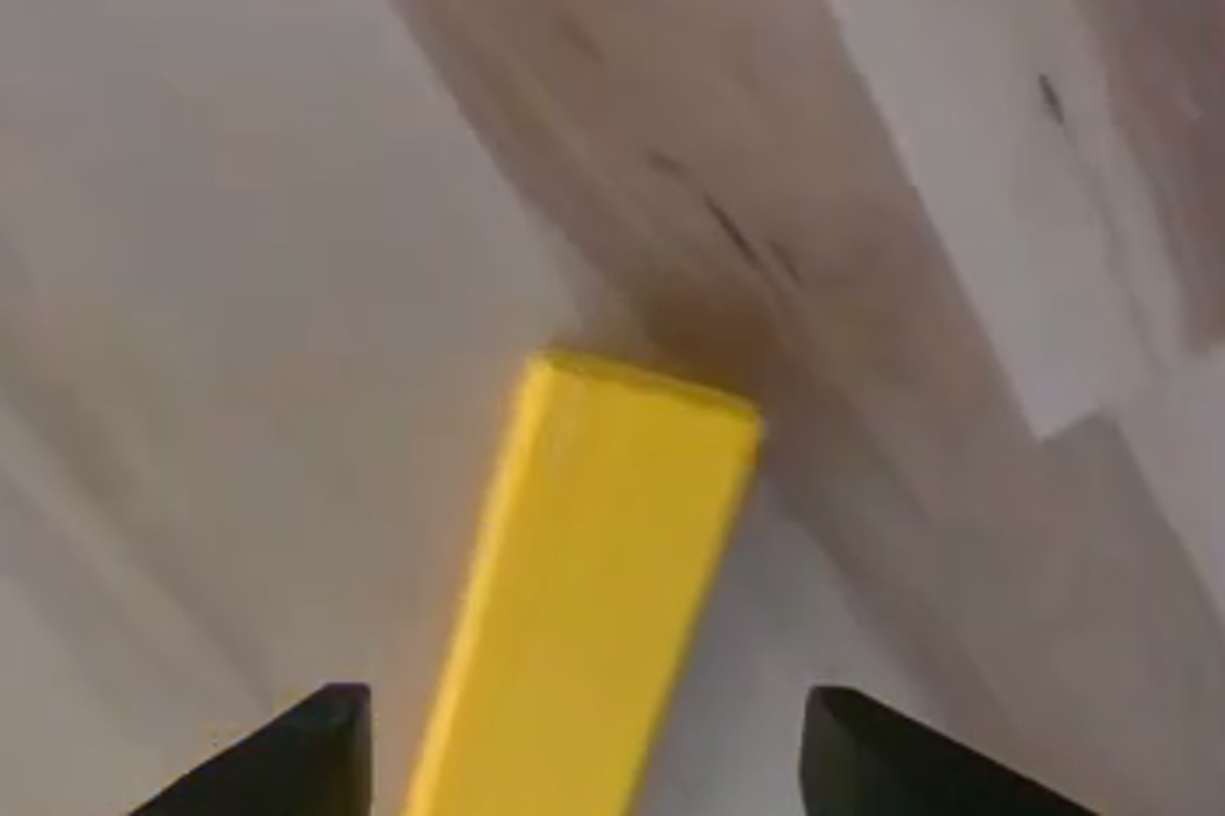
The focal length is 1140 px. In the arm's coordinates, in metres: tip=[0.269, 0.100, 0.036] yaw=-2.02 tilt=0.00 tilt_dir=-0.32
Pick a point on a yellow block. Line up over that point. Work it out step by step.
Yellow block: pixel (624, 467)
Going straight down, the gripper lands at: (584, 594)
Offset right in the picture ~ 0.005 m
Offset up in the picture ~ 0.017 m
Picture right, in the arm's axes = (cos(yaw), sin(yaw)) = (cos(-2.02), sin(-2.02)) = (-0.434, -0.901)
Picture up, in the arm's axes = (-sin(yaw), cos(yaw)) = (0.901, -0.434)
Move = offset right * picture right + offset up * picture up = 0.005 * (-0.434, -0.901) + 0.017 * (0.901, -0.434) = (0.013, -0.012) m
Target = tip + move = (0.269, 0.100) + (0.013, -0.012) = (0.282, 0.088) m
Distance to move = sqrt(0.013**2 + (-0.012)**2) = 0.018 m
Lined up to begin with (within 0.02 m)? 0.018 < 0.02, so yes
